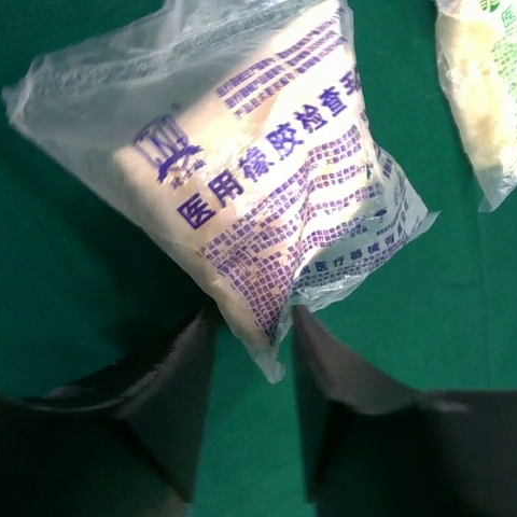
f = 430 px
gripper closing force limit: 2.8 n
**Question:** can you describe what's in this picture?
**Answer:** a clear plastic packet with purple chinese printing sits near two dark gripper fingers, with part of another packet at the top right, all over a green surface.

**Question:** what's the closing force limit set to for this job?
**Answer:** the closing force limit is set to 2.8 n.

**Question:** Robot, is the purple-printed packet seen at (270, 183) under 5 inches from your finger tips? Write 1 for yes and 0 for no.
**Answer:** 1

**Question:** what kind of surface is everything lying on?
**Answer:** it's a plain dark green surface that looks like cloth.

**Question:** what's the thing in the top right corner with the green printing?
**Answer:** a clear packet with pale yellowish contents

